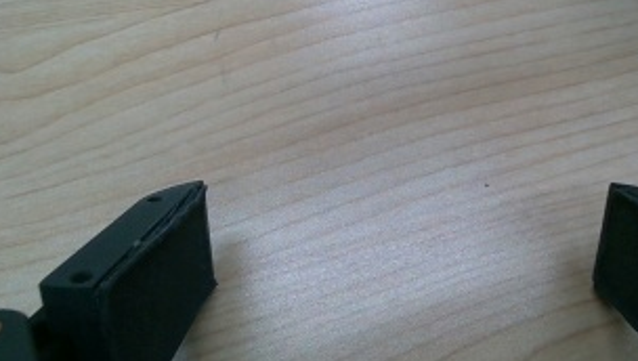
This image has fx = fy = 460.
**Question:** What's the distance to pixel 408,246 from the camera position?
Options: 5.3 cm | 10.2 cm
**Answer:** 10.2 cm

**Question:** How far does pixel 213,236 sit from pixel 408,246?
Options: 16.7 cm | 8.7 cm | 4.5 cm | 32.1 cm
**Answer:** 4.5 cm

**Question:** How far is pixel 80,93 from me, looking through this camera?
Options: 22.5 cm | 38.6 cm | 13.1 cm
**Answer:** 13.1 cm

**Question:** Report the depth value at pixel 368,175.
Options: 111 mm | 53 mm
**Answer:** 111 mm

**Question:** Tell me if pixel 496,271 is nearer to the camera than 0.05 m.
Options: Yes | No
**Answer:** No

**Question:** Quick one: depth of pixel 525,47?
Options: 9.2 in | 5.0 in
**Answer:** 5.0 in

